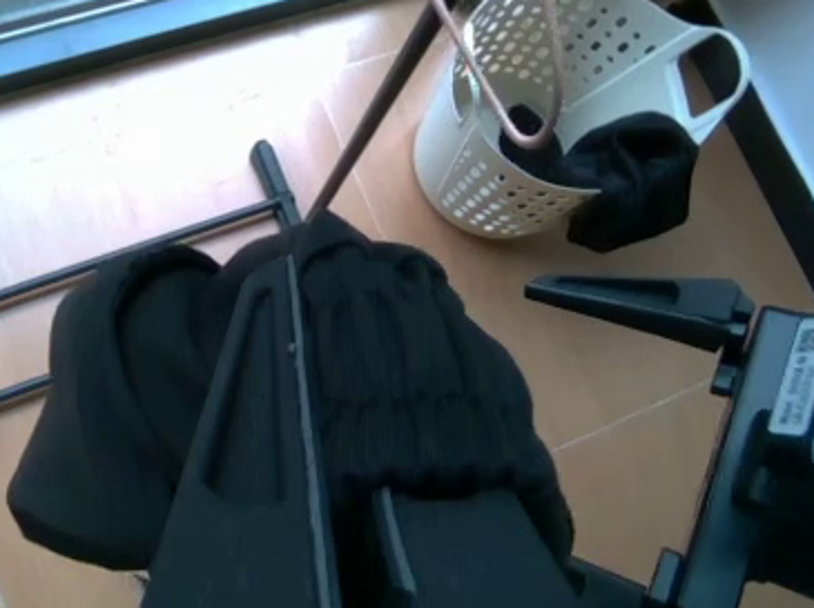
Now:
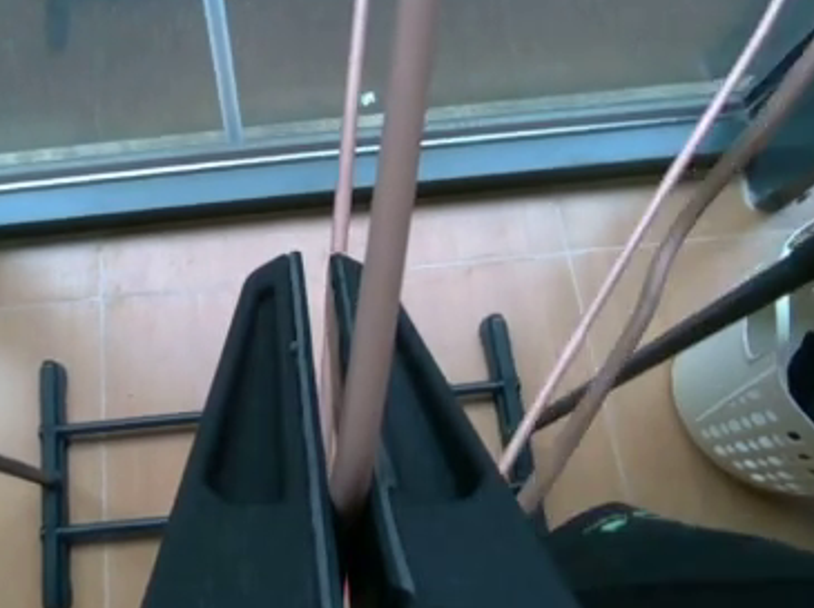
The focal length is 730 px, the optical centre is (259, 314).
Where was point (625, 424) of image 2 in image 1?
[385, 210]
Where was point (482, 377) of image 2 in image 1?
[260, 198]
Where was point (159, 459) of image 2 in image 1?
out of view
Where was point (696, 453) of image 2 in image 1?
[442, 221]
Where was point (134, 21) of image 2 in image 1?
out of view
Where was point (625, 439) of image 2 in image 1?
[387, 226]
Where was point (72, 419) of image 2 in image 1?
out of view
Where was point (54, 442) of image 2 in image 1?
out of view
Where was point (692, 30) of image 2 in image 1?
out of view
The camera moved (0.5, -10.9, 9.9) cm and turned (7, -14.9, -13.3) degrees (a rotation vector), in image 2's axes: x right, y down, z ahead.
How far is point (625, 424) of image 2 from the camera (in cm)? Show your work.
Same point in image 1: (385, 210)
Lens distortion: small
Without the rotation = (385, 210) rotated by (-7, 14.9, 13.3) degrees = (604, 352)
Disparity in y = 352 − 424 = -72 px
Pixels from centre = 352 − 314 = 38 px
Depth = (focal length × move down − pixels from centre × move ahead) ÷ disparity = (730 × (-10.9) − 38 × 9.9) ÷ (-72) = (-7957 − 376.2) ÷ (-72) = -8333.2 ÷ (-72) = 115.7 cm
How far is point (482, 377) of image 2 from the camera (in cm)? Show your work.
Same point in image 1: (260, 198)
Lens distortion: small
Without the rotation = (260, 198) rotated by (-7, 14.9, 13.3) degrees = (469, 311)
Disparity in y = 311 − 377 = -66 px
Pixels from centre = 311 − 314 = -3 px
Depth = (focal length × move down − pixels from centre × move ahead) ÷ disparity = (730 × (-10.9) − (-3) × 9.9) ÷ (-66) = (-7957 − (-29.7)) ÷ (-66) = -7927.3 ÷ (-66) = 120.1 cm
